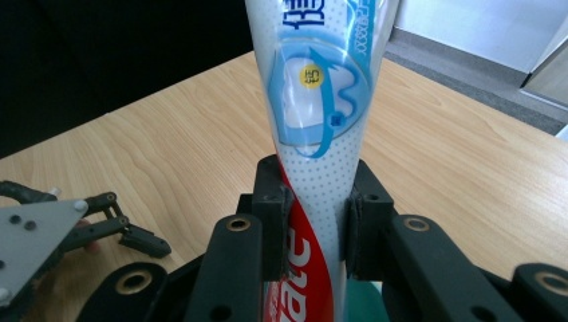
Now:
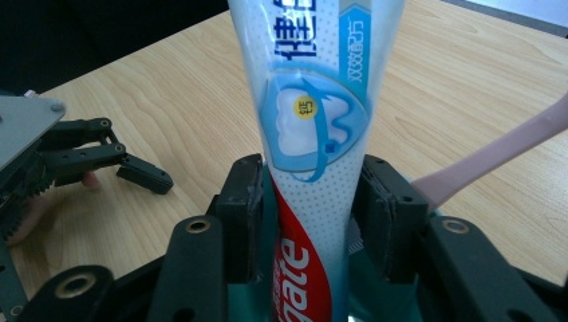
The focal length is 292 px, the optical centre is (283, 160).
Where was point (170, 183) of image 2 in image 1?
[168, 250]
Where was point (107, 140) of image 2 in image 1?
[111, 210]
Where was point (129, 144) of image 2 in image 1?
[126, 203]
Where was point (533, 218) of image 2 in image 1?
hidden
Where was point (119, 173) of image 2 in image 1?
[121, 242]
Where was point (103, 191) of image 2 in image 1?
[102, 252]
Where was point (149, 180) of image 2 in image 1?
[149, 248]
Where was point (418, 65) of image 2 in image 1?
[390, 135]
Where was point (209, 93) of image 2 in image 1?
[203, 153]
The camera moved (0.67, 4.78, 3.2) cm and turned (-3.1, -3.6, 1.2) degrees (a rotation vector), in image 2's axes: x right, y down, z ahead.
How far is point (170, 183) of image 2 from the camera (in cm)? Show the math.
Match in image 1: (168, 250)
Lens distortion: small
Without the rotation = (168, 250) rotated by (3.1, 3.6, -1.2) degrees = (192, 233)
Disparity in y = 233 − 183 = 50 px
Pixels from centre = 233 − 160 = 73 px
Depth = (focal length × move down − pixels from centre × move ahead) ÷ disparity = (292 × 4.78 − 73 × 3.2) ÷ 50 = (1395.76 − 233.6) ÷ 50 = 1162.16 ÷ 50 = 23.2 cm
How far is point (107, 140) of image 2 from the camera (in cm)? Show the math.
Match in image 1: (111, 210)
Lens distortion: small
Without the rotation = (111, 210) rotated by (3.1, 3.6, -1.2) degrees = (137, 196)
Disparity in y = 196 − 140 = 56 px
Pixels from centre = 196 − 160 = 36 px
Depth = (focal length × move down − pixels from centre × move ahead) ÷ disparity = (292 × 4.78 − 36 × 3.2) ÷ 56 = (1395.76 − 115.2) ÷ 56 = 1280.56 ÷ 56 = 22.9 cm
